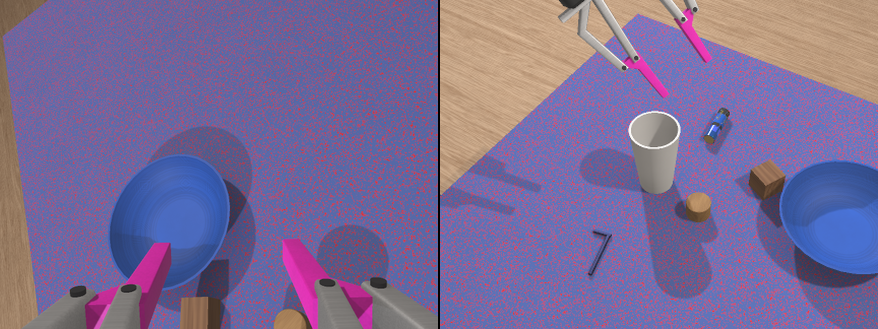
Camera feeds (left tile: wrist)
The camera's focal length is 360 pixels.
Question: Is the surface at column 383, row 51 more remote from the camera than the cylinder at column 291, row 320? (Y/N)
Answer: Y

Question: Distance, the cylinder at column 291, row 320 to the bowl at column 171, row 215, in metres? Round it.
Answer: ~0.22 metres

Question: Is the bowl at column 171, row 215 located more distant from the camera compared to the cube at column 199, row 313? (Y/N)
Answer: Y

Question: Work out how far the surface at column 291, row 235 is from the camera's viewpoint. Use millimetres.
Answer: ~439 millimetres

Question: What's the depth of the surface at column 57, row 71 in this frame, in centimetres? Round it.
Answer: ~80 centimetres

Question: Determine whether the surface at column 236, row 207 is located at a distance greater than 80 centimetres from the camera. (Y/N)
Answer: N

